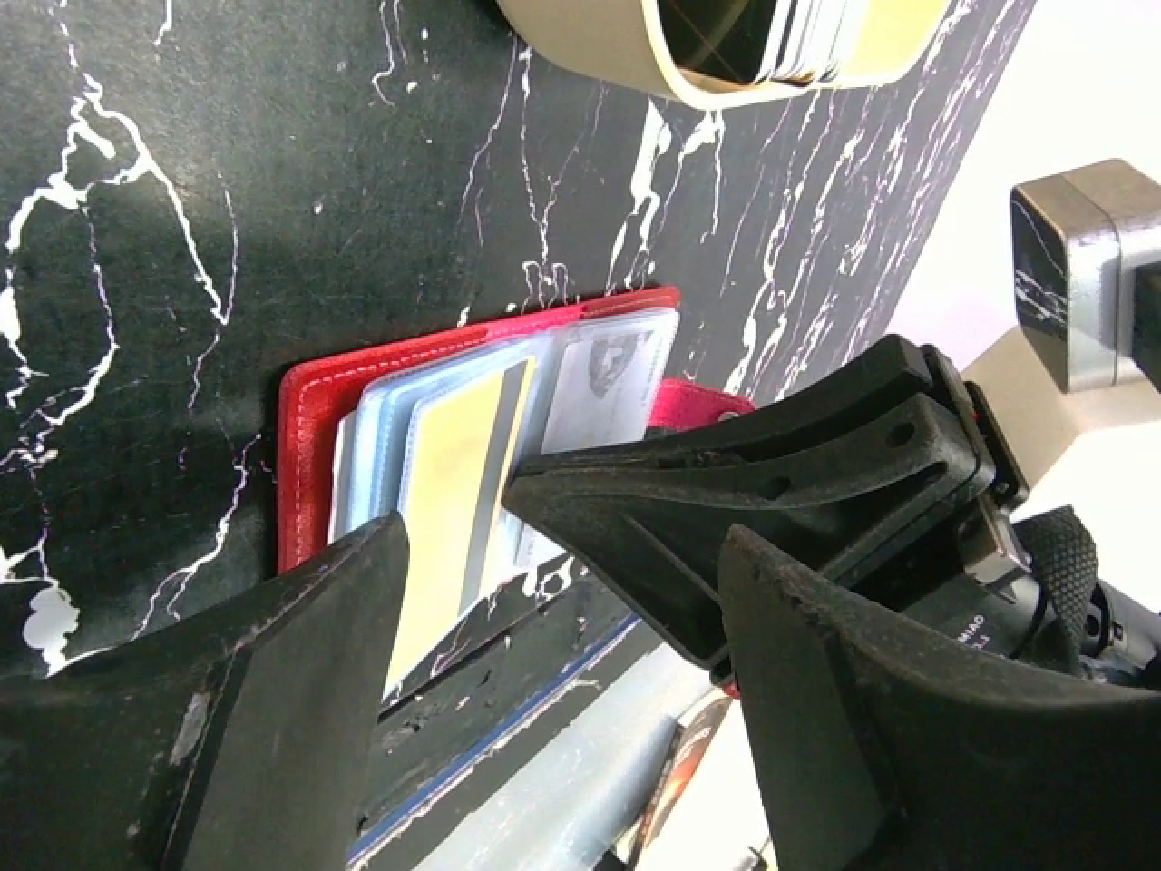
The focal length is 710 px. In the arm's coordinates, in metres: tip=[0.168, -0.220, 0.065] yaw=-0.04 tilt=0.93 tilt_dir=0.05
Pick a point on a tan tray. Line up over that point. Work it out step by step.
Tan tray: at (581, 37)
Spot straight below the gripper: (430, 451)
Error right in the image ≈ 0.041 m
Error up in the image ≈ 0.081 m
Image right, in the arm's axes = (cos(yaw), sin(yaw)) = (cos(-0.04), sin(-0.04)) = (0.999, -0.040)
Image up, in the arm's axes = (-sin(yaw), cos(yaw)) = (0.040, 0.999)
Move = error right · image right + error up · image up = 0.041 · (0.999, -0.040) + 0.081 · (0.040, 0.999) = (0.044, 0.079) m
Goal = tip + move = (0.168, -0.220) + (0.044, 0.079) = (0.212, -0.141) m
Length of the move = √(0.044² + 0.079²) = 0.090 m
Lined up to begin with (within 0.02 m)? 0.090 ≥ 0.02, so no
